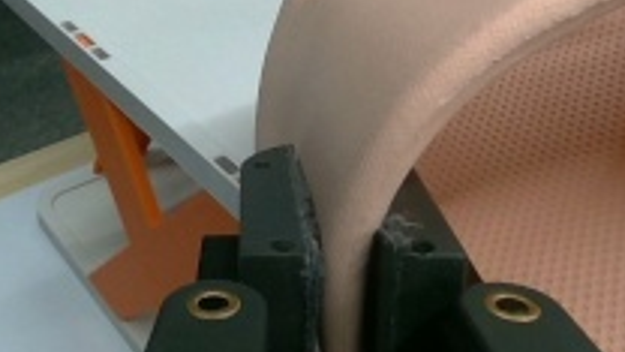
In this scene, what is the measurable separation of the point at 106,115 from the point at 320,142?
188 mm

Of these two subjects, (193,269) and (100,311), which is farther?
(100,311)

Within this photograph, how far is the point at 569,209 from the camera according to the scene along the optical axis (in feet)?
0.604

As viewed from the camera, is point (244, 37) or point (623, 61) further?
point (244, 37)

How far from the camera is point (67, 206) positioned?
0.404 meters

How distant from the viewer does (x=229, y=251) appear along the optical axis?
89mm

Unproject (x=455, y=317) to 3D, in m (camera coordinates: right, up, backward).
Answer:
(0.016, -0.016, -0.074)

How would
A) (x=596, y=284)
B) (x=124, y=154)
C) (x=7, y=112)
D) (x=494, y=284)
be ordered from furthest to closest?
(x=7, y=112), (x=124, y=154), (x=596, y=284), (x=494, y=284)

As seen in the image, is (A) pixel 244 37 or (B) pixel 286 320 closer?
(B) pixel 286 320

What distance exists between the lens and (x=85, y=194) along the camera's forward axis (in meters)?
0.413

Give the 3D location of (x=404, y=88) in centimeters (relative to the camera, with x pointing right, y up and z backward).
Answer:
(1.1, 1.1, -8.1)

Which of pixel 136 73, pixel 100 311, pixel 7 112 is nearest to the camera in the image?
pixel 136 73

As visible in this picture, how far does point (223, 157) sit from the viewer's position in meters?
0.211

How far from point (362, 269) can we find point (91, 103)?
21.5 cm

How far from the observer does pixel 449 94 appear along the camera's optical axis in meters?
0.080

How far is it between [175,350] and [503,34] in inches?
2.01

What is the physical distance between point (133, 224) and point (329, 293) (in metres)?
0.211

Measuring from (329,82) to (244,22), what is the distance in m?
0.195

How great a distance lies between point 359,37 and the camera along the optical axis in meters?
0.095

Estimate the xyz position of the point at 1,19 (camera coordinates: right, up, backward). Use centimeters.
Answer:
(-93.1, 46.8, -186.1)

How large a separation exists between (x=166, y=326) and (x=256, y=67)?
198 millimetres

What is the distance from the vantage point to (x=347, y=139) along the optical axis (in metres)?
0.088

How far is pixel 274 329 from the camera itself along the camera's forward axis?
77mm
